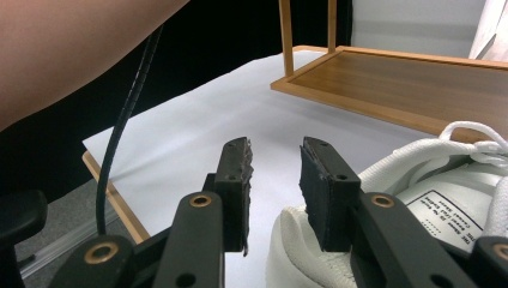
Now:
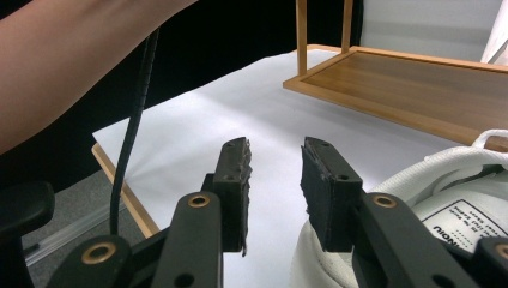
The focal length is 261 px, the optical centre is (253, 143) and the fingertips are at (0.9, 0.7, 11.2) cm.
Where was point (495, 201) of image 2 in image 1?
[463, 190]
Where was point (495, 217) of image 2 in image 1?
[462, 206]
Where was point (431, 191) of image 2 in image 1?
[408, 183]
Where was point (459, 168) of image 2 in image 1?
[427, 160]
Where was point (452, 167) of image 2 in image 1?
[419, 159]
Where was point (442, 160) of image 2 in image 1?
[408, 152]
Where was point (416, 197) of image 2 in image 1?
[391, 190]
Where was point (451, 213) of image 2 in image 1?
[422, 203]
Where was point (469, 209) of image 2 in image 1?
[438, 199]
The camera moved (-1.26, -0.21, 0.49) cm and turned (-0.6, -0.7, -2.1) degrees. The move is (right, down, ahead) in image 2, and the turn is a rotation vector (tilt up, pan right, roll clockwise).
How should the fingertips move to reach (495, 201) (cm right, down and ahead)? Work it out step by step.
Same point in image 1: (463, 190)
Lens distortion: small
Without the rotation = (463, 190) rotated by (0.6, 0.7, 2.1) degrees = (466, 195)
Parallax in x = 466 - 495 = -29 px
Pixels from centre = 466 - 253 = 213 px
Depth = (focal length * move right - pixels from centre * move ahead) / parallax = (261 * (-1.26) - 213 * 0.49) / (-29) = (-328.86 - 104.37) / (-29) = -433.23 / (-29) = 14.9 cm
Right of the camera = (x - centre x) * depth / focal length = (495 - 253) * 14.9 / 261 = 13.8 cm
Down from the camera = (y - centre y) * depth / focal length = (201 - 143) * 14.9 / 261 = 3.3 cm
Offset = (right, down, depth) - fingertips = (13.8, 3.3, 14.9) - (0.9, 0.7, 11.2) = (12.9, 2.6, 3.7) cm
Between the fingers? no
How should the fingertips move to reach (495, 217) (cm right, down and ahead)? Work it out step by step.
Same point in image 1: (462, 206)
Lens distortion: small
Without the rotation = (462, 206) rotated by (0.6, 0.7, 2.1) degrees = (464, 211)
Parallax in x = 464 - 495 = -31 px
Pixels from centre = 464 - 253 = 211 px
Depth = (focal length * move right - pixels from centre * move ahead) / parallax = (261 * (-1.26) - 211 * 0.49) / (-31) = (-328.86 - 103.39) / (-31) = -432.25 / (-31) = 13.9 cm
Right of the camera = (x - centre x) * depth / focal length = (495 - 253) * 13.9 / 261 = 12.9 cm
Down from the camera = (y - centre y) * depth / focal length = (217 - 143) * 13.9 / 261 = 3.9 cm
Offset = (right, down, depth) - fingertips = (12.9, 3.9, 13.9) - (0.9, 0.7, 11.2) = (12.0, 3.2, 2.7) cm
Between the fingers? no
